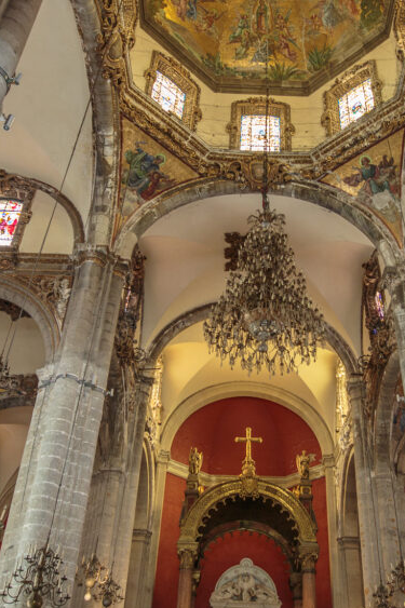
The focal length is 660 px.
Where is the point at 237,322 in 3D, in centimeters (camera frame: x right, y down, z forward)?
(59, 31, 1110)

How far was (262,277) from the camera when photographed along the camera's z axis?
35.3ft

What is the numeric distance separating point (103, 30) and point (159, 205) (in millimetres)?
3914

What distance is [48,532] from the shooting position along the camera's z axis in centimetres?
1017

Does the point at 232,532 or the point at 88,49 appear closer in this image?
the point at 88,49

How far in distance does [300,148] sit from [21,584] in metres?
11.7

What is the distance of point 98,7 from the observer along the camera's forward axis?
12.7m

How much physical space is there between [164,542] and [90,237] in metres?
12.2

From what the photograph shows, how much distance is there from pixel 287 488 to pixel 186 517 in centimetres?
400

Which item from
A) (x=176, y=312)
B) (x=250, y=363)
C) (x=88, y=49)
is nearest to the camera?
(x=250, y=363)

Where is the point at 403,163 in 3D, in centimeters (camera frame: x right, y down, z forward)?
(450, -315, 1441)

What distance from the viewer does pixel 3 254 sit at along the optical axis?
1473 cm

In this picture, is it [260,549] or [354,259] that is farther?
[260,549]

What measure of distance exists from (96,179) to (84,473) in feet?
22.2

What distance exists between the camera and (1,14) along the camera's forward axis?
775 cm

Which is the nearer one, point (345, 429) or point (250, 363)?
point (250, 363)

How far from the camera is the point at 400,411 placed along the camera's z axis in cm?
1652

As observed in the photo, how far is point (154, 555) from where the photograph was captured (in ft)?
69.2

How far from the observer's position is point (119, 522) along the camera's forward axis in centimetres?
1632

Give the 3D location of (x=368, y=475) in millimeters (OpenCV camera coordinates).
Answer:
(4289, 4412, 16749)

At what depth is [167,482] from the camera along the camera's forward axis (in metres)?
23.0

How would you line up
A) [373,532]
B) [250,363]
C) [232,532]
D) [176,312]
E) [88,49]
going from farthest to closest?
[232,532], [176,312], [373,532], [88,49], [250,363]

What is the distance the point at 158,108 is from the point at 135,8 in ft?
9.14
